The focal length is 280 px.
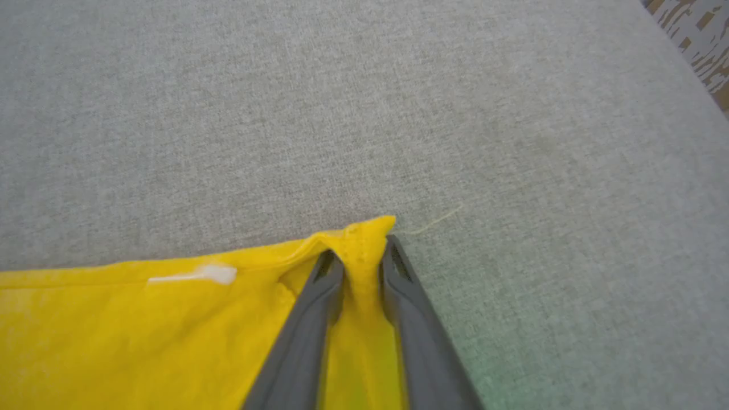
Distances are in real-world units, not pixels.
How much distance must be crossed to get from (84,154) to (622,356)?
0.735 feet

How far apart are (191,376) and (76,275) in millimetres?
53

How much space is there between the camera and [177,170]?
11.0 centimetres

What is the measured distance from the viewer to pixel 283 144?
4.47 inches

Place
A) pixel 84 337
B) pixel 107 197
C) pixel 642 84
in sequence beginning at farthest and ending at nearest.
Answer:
1. pixel 642 84
2. pixel 107 197
3. pixel 84 337

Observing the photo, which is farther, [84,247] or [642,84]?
[642,84]

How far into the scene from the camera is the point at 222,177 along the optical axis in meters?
0.11

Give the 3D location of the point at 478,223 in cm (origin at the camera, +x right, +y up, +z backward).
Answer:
(4.4, -0.8, -10.6)

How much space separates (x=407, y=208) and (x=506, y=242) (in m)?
0.04

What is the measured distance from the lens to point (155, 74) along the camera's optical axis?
0.13m

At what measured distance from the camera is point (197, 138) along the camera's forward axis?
0.11m

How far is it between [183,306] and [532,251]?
12.3 centimetres

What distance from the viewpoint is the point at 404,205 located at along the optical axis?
10.7 cm

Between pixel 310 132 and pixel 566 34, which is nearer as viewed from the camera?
pixel 310 132

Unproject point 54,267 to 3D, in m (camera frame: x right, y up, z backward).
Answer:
(-0.114, -0.024, -0.099)

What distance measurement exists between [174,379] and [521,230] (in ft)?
0.42

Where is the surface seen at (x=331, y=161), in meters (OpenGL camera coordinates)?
(-0.013, 0.017, -0.112)

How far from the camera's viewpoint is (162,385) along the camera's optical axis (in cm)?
8.5

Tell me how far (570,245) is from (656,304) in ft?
0.13

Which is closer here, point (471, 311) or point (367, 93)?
point (471, 311)

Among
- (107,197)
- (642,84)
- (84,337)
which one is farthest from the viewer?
(642,84)

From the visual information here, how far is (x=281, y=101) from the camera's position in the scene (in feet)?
0.39

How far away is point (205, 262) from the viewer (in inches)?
3.69
